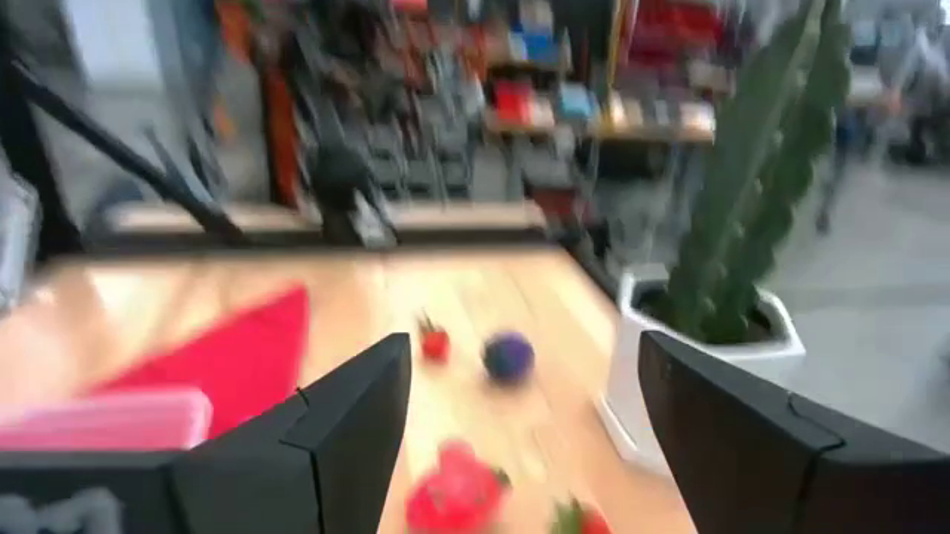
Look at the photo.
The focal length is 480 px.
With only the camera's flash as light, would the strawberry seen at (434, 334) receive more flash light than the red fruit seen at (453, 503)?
no
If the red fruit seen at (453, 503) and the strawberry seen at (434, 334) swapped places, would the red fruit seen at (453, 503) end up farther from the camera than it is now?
yes
